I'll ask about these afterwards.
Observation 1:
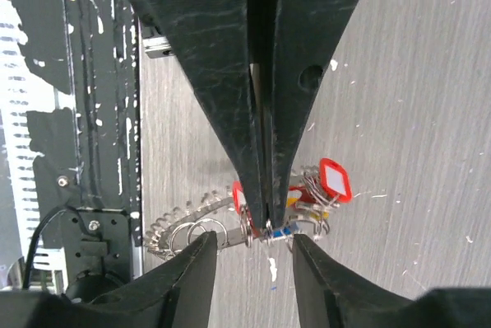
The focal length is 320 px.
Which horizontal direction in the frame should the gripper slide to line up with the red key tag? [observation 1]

right

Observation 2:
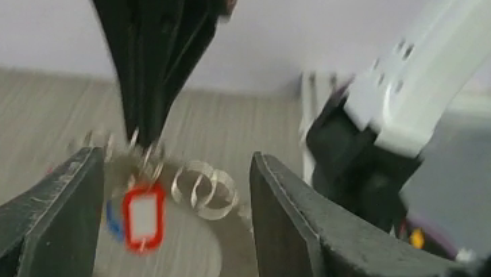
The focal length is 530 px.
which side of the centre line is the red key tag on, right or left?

left

